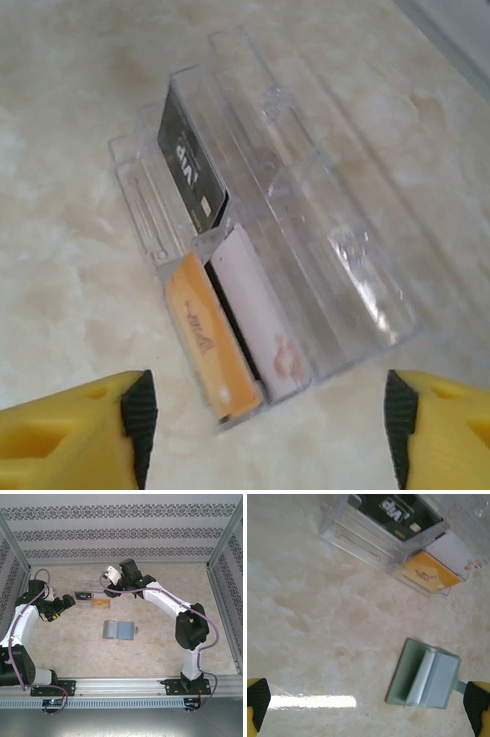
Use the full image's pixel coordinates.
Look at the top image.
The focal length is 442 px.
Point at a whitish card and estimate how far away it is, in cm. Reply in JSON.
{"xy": [260, 317], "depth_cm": 22.1}
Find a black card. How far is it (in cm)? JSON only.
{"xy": [190, 171], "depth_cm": 26.4}
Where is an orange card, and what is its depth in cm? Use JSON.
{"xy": [208, 341], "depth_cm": 24.3}
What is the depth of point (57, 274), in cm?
28.4
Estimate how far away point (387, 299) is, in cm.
30.0
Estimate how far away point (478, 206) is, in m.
0.340
